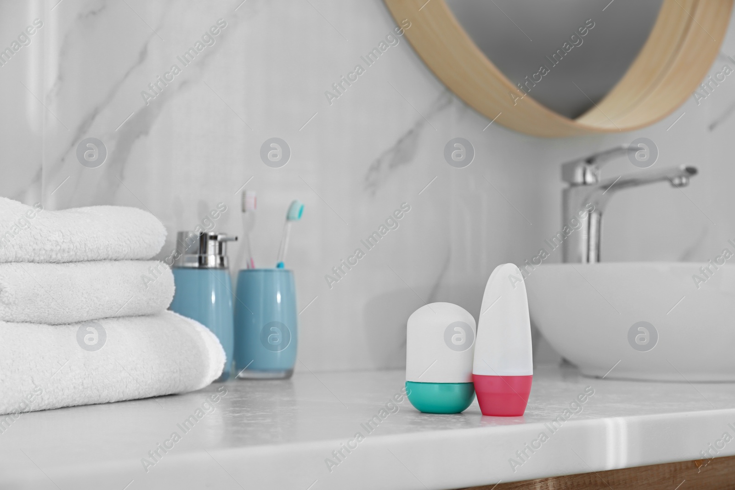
What's the distance to the faucet spout near (596, 203) from the camera position?
a: 2255 millimeters
b: 1217 millimeters
b
Is the toothbrush near (248, 225) at less than 2300 millimeters from the camera?
a: No
b: Yes
b
The white deodorant cap near (504, 327) is less than 2000 millimeters from camera, true?
a: No
b: Yes
b
How far is it from the white deodorant cap near (504, 327) over to the teal toothbrush near (286, 229)?
a: 209 millimeters
b: 575 millimeters
c: 953 millimeters
d: 347 millimeters
d
